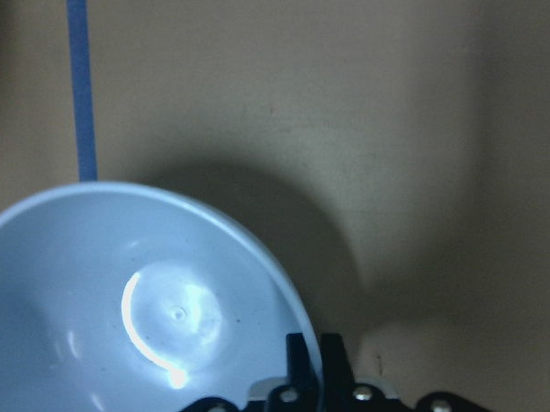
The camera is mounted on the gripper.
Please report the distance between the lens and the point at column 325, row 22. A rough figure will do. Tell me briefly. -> The z-distance from the camera to the point at column 325, row 22 is 7 in.
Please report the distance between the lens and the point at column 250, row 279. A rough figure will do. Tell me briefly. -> The z-distance from the camera to the point at column 250, row 279 is 7 in.
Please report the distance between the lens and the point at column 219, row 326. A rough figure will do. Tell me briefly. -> The z-distance from the camera to the point at column 219, row 326 is 7 in.
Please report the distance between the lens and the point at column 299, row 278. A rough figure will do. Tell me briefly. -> The z-distance from the camera to the point at column 299, row 278 is 7 in.
